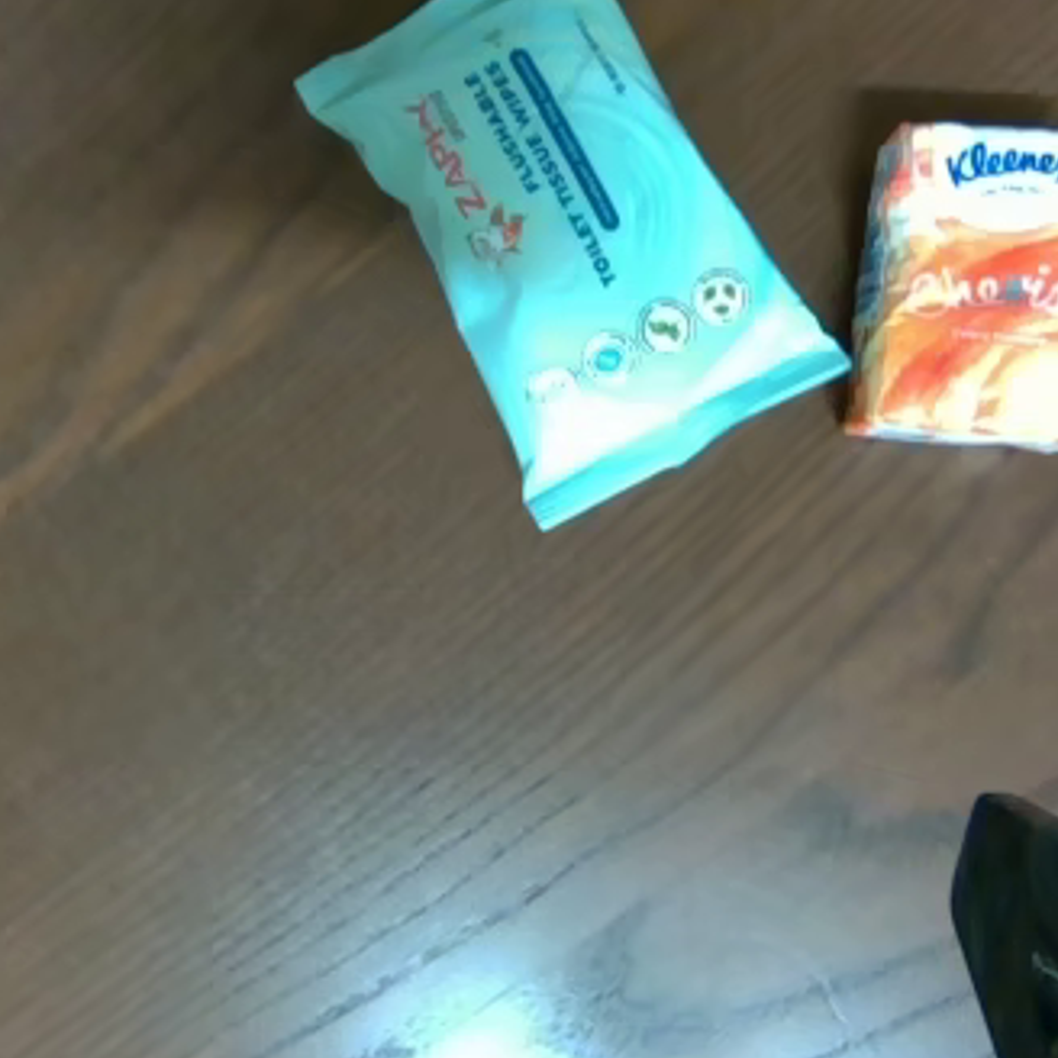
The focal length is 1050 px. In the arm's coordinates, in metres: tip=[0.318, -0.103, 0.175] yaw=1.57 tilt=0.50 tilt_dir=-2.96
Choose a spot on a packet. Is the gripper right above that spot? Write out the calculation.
Packet: pixel (1004, 201)
Going straight down, the gripper lands at: (480, 691)
Gap right in the image ≈ 0.122 m
Gap up in the image ≈ 0.117 m
Image right, in the arm's axes = (cos(yaw), sin(yaw)) = (cos(1.57), sin(1.57)) = (0.001, 1.000)
Image up, in the arm's axes = (-sin(yaw), cos(yaw)) = (-1.000, 0.001)
Move = gap right × image right + gap up × image up = 0.122 × (0.001, 1.000) + 0.117 × (-1.000, 0.001) = (-0.117, 0.122) m
Target = tip + move = (0.318, -0.103) + (-0.117, 0.122) = (0.201, 0.019) m
Length of the move = √((-0.117)² + 0.122²) = 0.169 m
Lined up (within 0.02 m)? 0.169 ≥ 0.02, so no
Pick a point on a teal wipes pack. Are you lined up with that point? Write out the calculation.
Teal wipes pack: pixel (637, 327)
Going straight down, the gripper lands at: (480, 691)
Gap right in the image ≈ 0.039 m
Gap up in the image ≈ 0.091 m
Image right, in the arm's axes = (cos(yaw), sin(yaw)) = (cos(1.57), sin(1.57)) = (0.001, 1.000)
Image up, in the arm's axes = (-sin(yaw), cos(yaw)) = (-1.000, 0.001)
Move = gap right × image right + gap up × image up = 0.039 × (0.001, 1.000) + 0.091 × (-1.000, 0.001) = (-0.091, 0.039) m
Target = tip + move = (0.318, -0.103) + (-0.091, 0.039) = (0.227, -0.064) m
Length of the move = √((-0.091)² + 0.039²) = 0.099 m
Lined up (within 0.02 m)? 0.099 ≥ 0.02, so no
